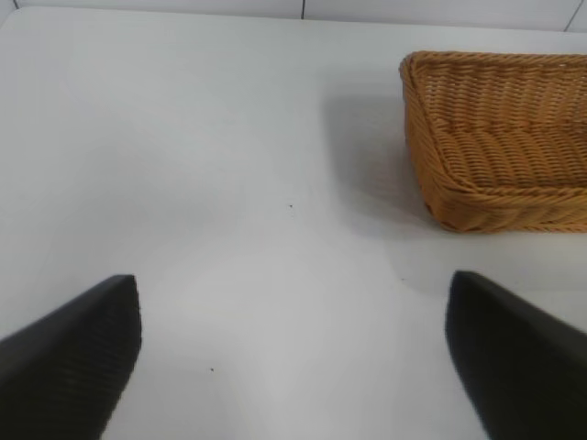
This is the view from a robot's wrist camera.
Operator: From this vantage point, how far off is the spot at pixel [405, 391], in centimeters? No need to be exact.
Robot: Close to 35 centimeters.
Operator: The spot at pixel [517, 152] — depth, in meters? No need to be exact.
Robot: About 0.51 meters.
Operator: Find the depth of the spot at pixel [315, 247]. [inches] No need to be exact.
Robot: 17 inches.
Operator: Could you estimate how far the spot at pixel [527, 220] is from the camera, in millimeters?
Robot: The camera is 412 millimeters from the spot at pixel [527, 220].
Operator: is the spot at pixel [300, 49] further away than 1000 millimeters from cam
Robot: No.
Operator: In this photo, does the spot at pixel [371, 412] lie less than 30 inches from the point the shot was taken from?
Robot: Yes.
